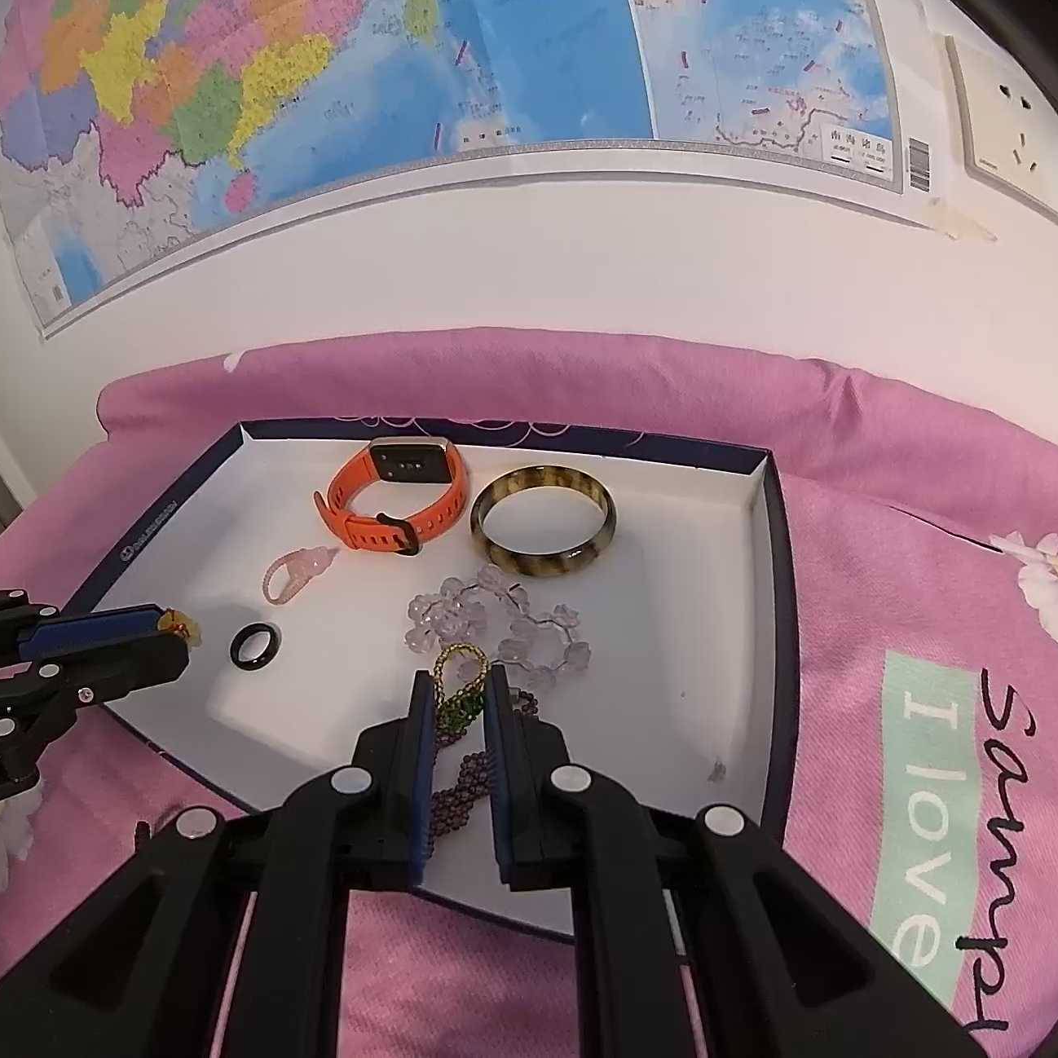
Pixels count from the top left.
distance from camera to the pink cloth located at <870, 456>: 19.9 centimetres.
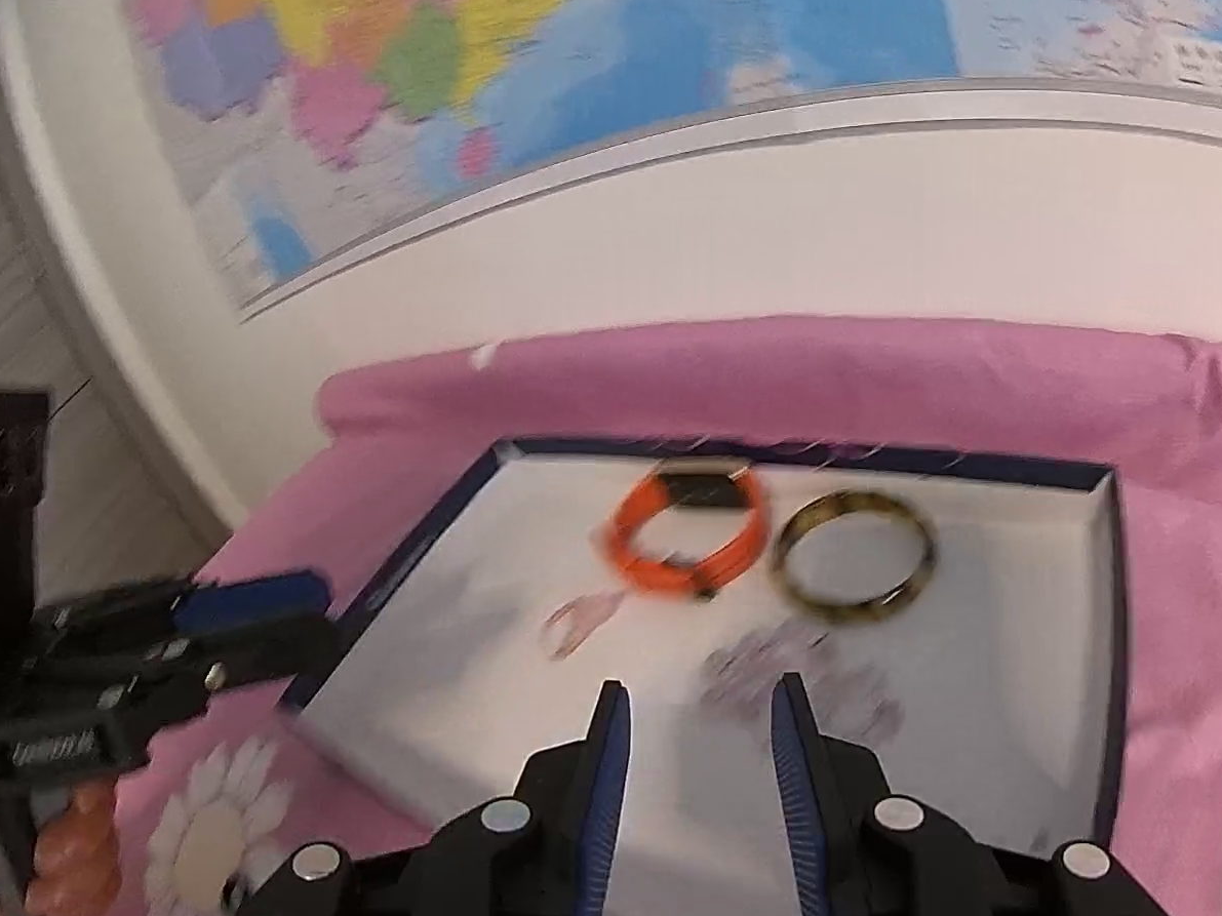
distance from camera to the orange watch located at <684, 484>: 27.1 centimetres.
